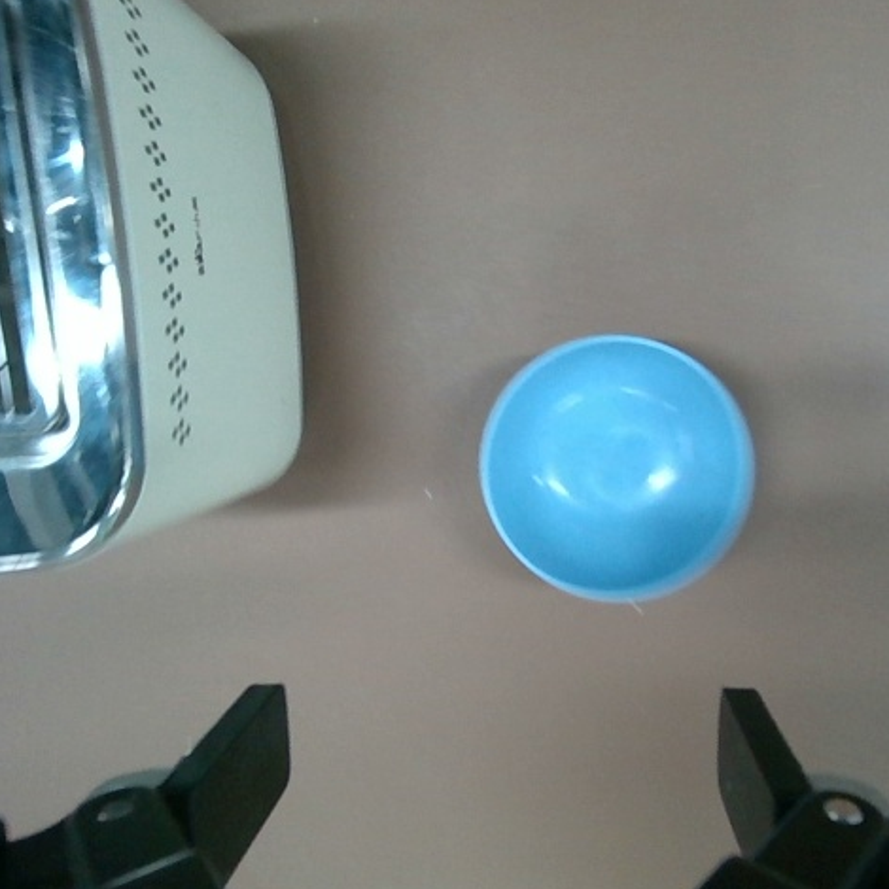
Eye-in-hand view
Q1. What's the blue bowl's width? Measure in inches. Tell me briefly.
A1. 5.5 inches, roughly.

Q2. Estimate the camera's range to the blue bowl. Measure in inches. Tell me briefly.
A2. 15.9 inches or so.

